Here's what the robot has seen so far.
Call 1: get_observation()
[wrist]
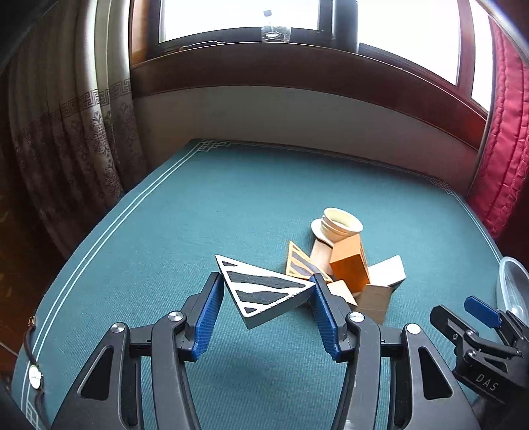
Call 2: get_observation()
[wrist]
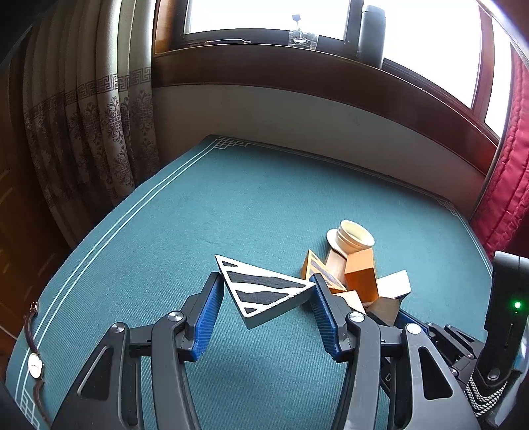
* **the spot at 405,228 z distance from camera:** 29.9 cm
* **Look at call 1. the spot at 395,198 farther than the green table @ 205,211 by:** 5.4 cm
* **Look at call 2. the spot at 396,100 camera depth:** 33.5 cm
